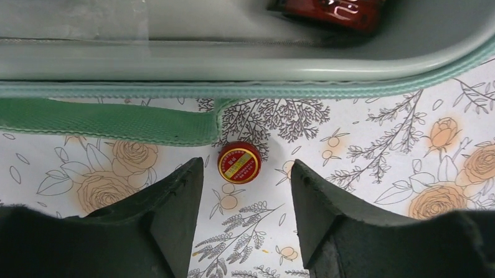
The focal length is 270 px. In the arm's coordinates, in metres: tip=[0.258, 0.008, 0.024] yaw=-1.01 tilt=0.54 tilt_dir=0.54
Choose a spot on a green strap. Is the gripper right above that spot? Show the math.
Green strap: pixel (144, 125)
Spot straight below the gripper: (245, 159)
Gap right in the picture ~ -0.035 m
Gap up in the picture ~ 0.038 m
Picture right, in the arm's axes = (cos(yaw), sin(yaw)) = (cos(-1.01), sin(-1.01)) = (0.532, -0.847)
Picture up, in the arm's axes = (-sin(yaw), cos(yaw)) = (0.847, 0.532)
Move = gap right * picture right + gap up * picture up = -0.035 * (0.532, -0.847) + 0.038 * (0.847, 0.532) = (0.014, 0.050) m
Goal = tip + move = (0.258, 0.008) + (0.014, 0.050) = (0.272, 0.058) m
Distance to move = sqrt(0.014**2 + 0.050**2) = 0.052 m
Lined up (within 0.02 m)? 0.052 >= 0.02, so no
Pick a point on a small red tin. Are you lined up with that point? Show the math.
Small red tin: pixel (240, 157)
Spot straight below the gripper: (245, 159)
Gap right in the picture ~ -0.003 m
Gap up in the picture ~ 0.002 m
Picture right, in the arm's axes = (cos(yaw), sin(yaw)) = (cos(-1.01), sin(-1.01)) = (0.532, -0.847)
Picture up, in the arm's axes = (-sin(yaw), cos(yaw)) = (0.847, 0.532)
Move = gap right * picture right + gap up * picture up = -0.003 * (0.532, -0.847) + 0.002 * (0.847, 0.532) = (0.000, 0.004) m
Goal = tip + move = (0.258, 0.008) + (0.000, 0.004) = (0.258, 0.012) m
Distance to move = sqrt(0.000**2 + 0.004**2) = 0.004 m
Lined up (within 0.02 m)? 0.004 < 0.02, so yes
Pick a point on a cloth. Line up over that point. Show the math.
Cloth: pixel (412, 148)
Spot straight below the gripper: (245, 159)
Gap right in the picture ~ 0.105 m
Gap up in the picture ~ 0.003 m
Picture right, in the arm's axes = (cos(yaw), sin(yaw)) = (cos(-1.01), sin(-1.01)) = (0.532, -0.847)
Picture up, in the arm's axes = (-sin(yaw), cos(yaw)) = (0.847, 0.532)
Move = gap right * picture right + gap up * picture up = 0.105 * (0.532, -0.847) + 0.003 * (0.847, 0.532) = (0.058, -0.087) m
Goal = tip + move = (0.258, 0.008) + (0.058, -0.087) = (0.316, -0.079) m
Distance to move = sqrt(0.058**2 + (-0.087)**2) = 0.105 m
Already lined up (within 0.02 m)? 0.105 >= 0.02, so no
